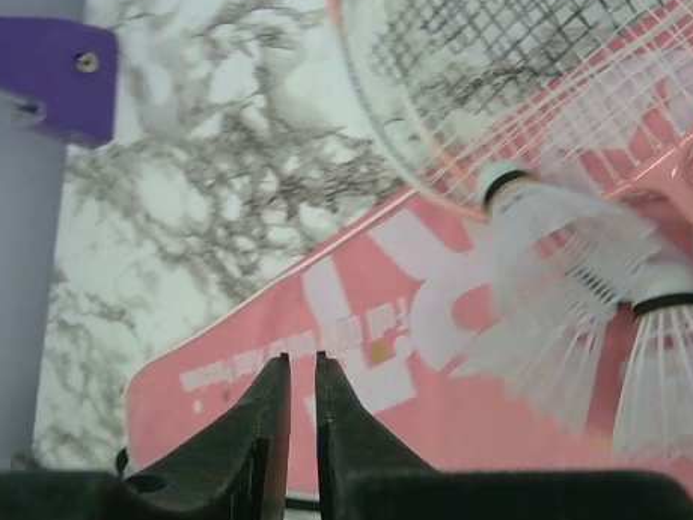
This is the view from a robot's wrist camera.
* **point (101, 297) depth (from camera):** 0.582 m
* **depth at point (210, 433):** 0.094 m
* **distance from camera to point (360, 336):** 0.352 m
